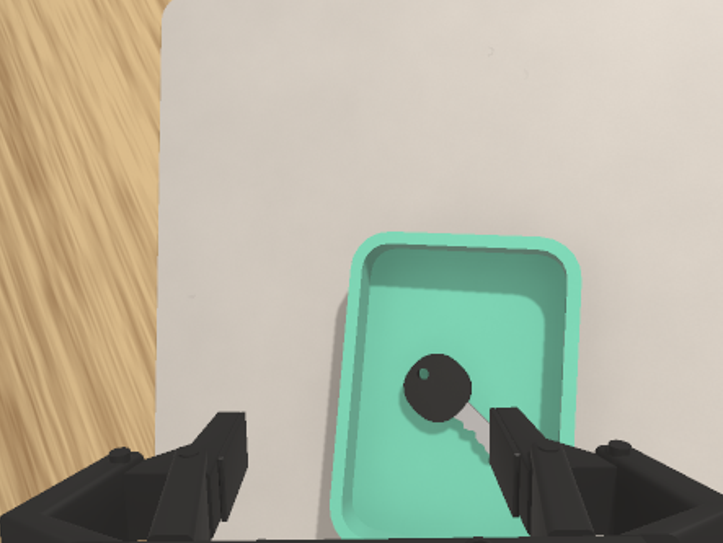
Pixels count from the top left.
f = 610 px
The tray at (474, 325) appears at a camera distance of 8.2 in.
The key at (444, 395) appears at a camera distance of 8.1 in.
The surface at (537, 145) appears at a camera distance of 8.4 in.
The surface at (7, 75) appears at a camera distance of 11.5 in.
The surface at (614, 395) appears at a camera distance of 7.8 in.
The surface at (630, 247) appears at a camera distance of 7.9 in.
